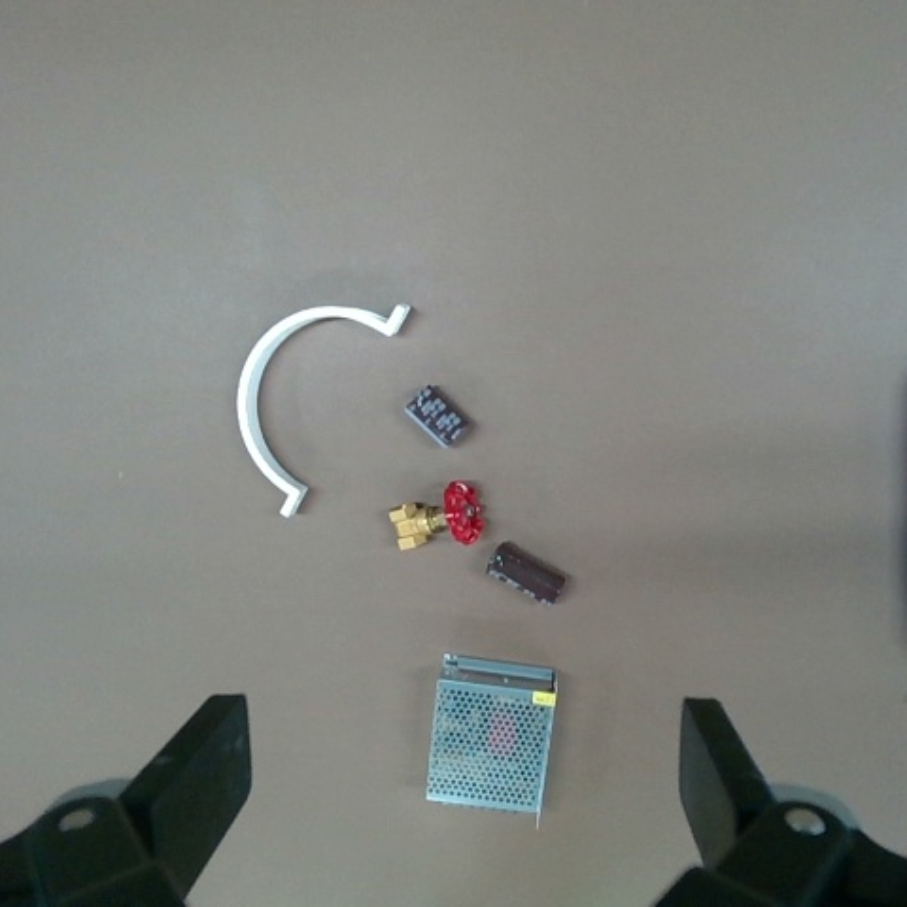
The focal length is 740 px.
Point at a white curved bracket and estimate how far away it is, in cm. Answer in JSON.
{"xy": [388, 325], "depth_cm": 58.1}
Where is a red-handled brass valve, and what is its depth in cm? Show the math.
Location: (460, 514)
Endpoints: (397, 531), (481, 507)
Apparent size = √((481 − 397)² + (531 − 507)²) = 87 px
Physical size ≈ 7.2 cm
Depth = focal length × physical size ÷ apparent size = 740 × 7.2 ÷ 87 = 61.2 cm
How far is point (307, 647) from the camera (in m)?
0.643
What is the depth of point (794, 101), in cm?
56.8
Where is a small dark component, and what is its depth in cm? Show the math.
Location: (511, 565)
Endpoints: (494, 556), (561, 591)
Apparent size = √((561 − 494)² + (591 − 556)²) = 76 px
Physical size ≈ 6.2 cm
Depth = focal length × physical size ÷ apparent size = 740 × 6.2 ÷ 76 = 60.4 cm
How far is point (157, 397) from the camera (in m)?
0.618
